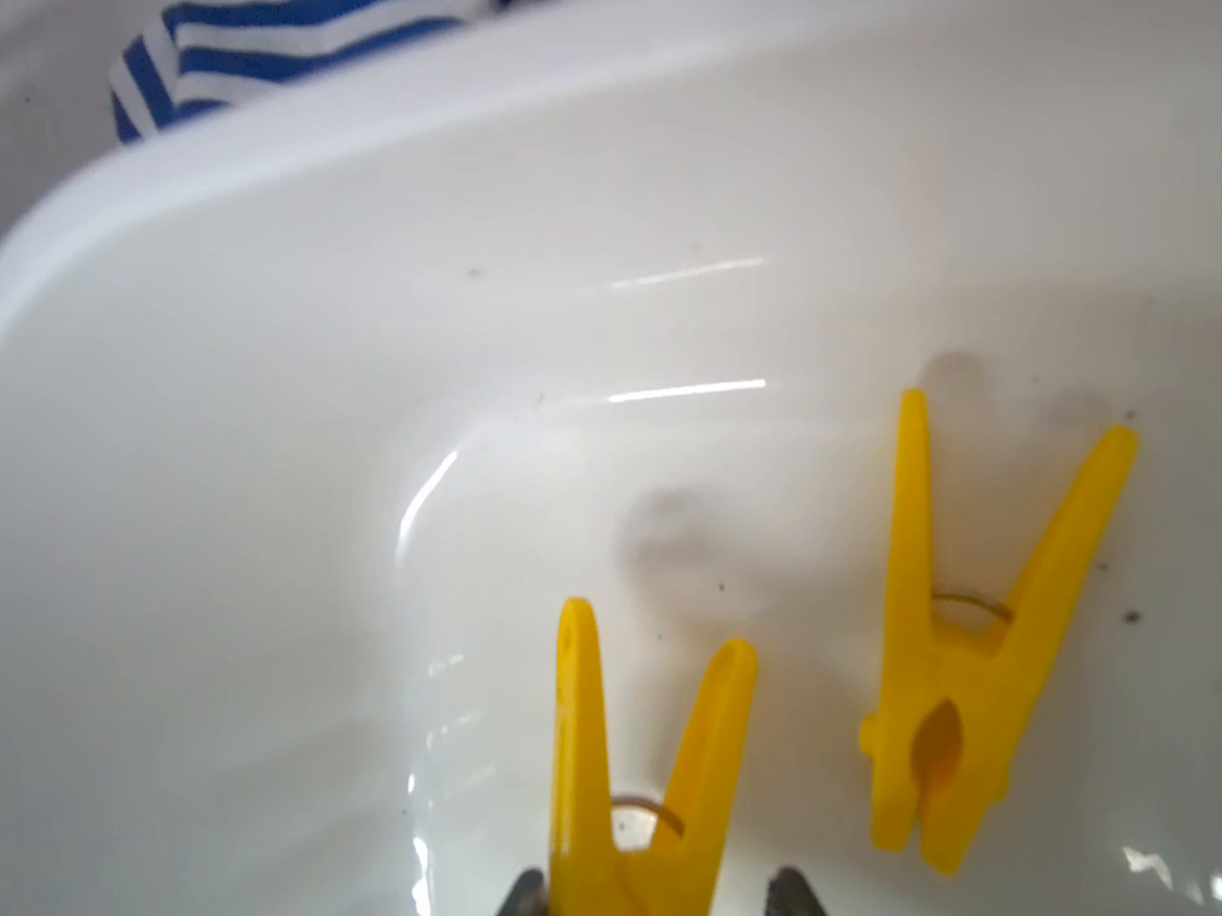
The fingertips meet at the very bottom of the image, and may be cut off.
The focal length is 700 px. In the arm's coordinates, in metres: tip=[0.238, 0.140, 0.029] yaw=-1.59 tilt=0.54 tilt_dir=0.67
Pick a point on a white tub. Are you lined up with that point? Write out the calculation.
White tub: at (296, 319)
Where the gripper would land: (654, 905)
Gap right in the image ≈ -0.032 m
Gap up in the image ≈ 0.070 m
Image right, in the arm's axes = (cos(yaw), sin(yaw)) = (cos(-1.59), sin(-1.59)) = (-0.019, -1.000)
Image up, in the arm's axes = (-sin(yaw), cos(yaw)) = (1.000, -0.019)
Move = gap right × image right + gap up × image up = -0.032 × (-0.019, -1.000) + 0.070 × (1.000, -0.019) = (0.071, 0.031) m
New position = tip + move = (0.238, 0.140) + (0.071, 0.031) = (0.309, 0.171) m
Length of the move = √(0.071² + 0.031²) = 0.077 m
Lined up (within 0.02 m)? 0.077 ≥ 0.02, so no
